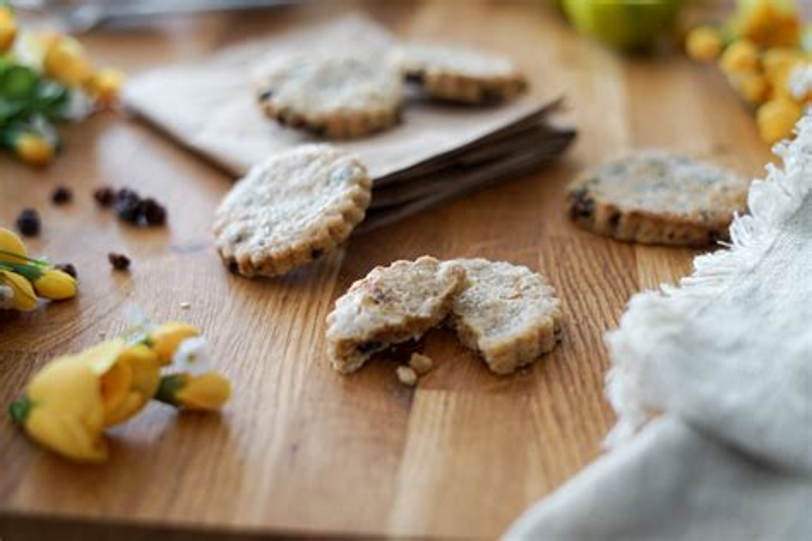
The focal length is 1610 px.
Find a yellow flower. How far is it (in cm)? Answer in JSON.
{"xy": [65, 411], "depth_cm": 46.4}
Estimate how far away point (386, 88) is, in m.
0.629
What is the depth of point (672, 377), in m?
0.461
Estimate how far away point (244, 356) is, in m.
0.512
